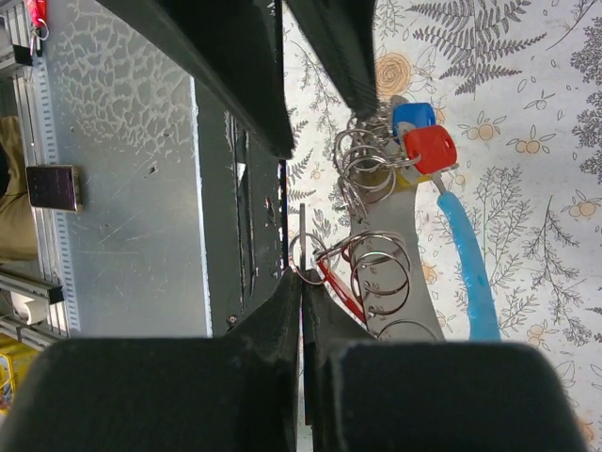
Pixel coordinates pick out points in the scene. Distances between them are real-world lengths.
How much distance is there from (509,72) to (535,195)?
0.099 meters

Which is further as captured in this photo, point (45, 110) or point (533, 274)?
point (45, 110)

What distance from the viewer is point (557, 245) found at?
288 mm

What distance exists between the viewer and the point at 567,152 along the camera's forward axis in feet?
0.905

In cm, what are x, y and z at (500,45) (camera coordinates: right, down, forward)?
(15.5, -14.5, 28.7)

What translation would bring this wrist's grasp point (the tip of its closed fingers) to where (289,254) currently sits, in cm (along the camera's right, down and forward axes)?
(-1.6, 0.9, 27.0)

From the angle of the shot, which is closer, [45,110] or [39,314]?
[45,110]

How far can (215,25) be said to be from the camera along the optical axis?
0.135m

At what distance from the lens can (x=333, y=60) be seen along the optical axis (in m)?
0.113

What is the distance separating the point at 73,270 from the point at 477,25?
712 mm

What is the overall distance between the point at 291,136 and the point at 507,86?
227 millimetres

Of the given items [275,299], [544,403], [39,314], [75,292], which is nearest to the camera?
[544,403]

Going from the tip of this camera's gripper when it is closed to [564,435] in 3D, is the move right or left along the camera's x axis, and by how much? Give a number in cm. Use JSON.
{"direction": "right", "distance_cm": 2.2}

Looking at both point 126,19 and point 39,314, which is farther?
point 39,314

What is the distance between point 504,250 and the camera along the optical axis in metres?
0.308

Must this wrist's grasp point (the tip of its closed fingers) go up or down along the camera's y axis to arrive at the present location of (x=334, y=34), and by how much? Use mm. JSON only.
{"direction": "up", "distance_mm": 77}

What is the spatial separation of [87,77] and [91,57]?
0.100 ft

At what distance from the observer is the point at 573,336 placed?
0.293 m

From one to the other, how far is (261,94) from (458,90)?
226 millimetres

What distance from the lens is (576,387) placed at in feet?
0.974

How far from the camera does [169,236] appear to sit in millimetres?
515

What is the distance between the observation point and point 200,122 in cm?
45.2

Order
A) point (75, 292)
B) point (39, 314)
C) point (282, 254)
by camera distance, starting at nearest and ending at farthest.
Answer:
point (282, 254) < point (75, 292) < point (39, 314)

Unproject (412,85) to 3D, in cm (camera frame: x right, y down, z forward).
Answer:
(9.6, -12.8, 32.5)

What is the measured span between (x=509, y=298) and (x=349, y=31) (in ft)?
0.927

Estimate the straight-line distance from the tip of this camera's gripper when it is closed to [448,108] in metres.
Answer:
0.239

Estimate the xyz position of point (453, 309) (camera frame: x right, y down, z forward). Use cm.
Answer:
(13.7, 7.3, 33.7)
